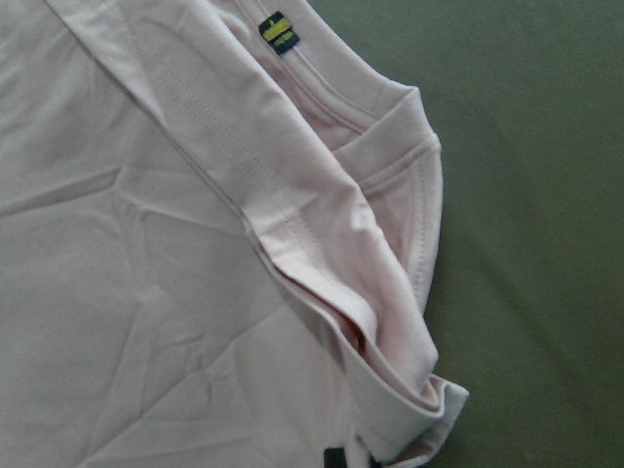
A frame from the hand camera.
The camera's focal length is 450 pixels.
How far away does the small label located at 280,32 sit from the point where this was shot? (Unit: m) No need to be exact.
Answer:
0.19
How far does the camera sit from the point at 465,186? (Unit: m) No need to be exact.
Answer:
0.19
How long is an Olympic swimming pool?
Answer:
50 metres
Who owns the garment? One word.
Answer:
Unknown
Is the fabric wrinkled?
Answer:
Yes, it has visible creases.
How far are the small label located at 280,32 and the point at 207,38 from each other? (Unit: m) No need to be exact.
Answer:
0.03
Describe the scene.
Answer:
A pale pink piece of fabric, which looks like a garment, lies folded and wrinkled on a plain dark green surface. A small dark tag with yellow markings is attached near the top. The lighting is dim and the picture is slightly soft.
